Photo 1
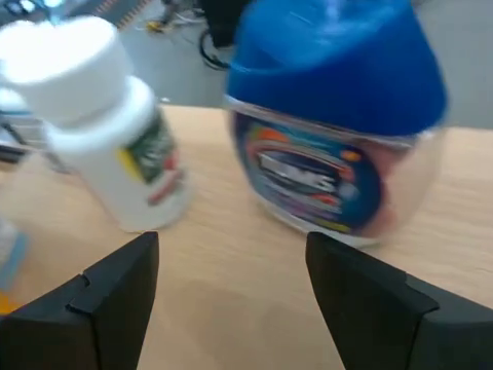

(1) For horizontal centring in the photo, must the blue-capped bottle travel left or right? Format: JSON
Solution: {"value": "left"}
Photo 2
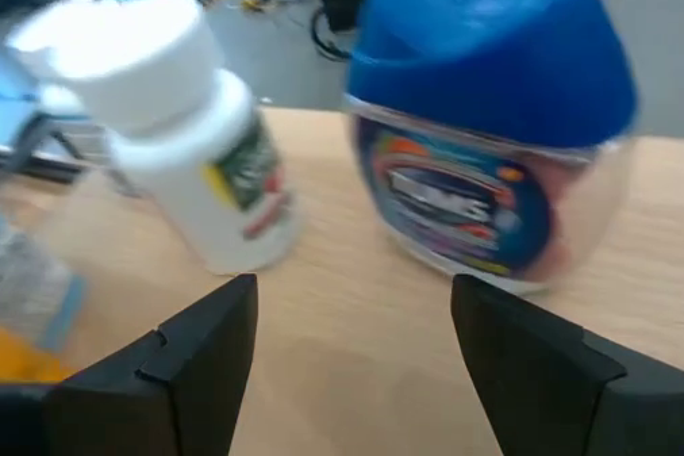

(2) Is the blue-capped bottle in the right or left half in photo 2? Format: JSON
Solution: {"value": "right"}
